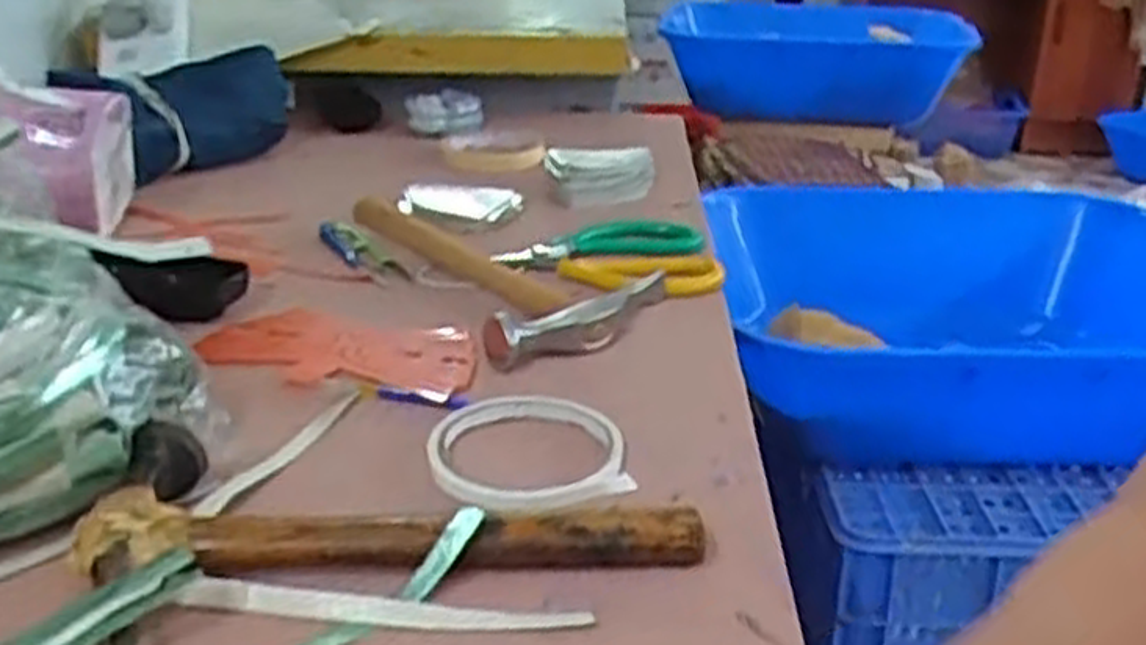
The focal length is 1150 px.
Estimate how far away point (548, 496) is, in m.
0.513
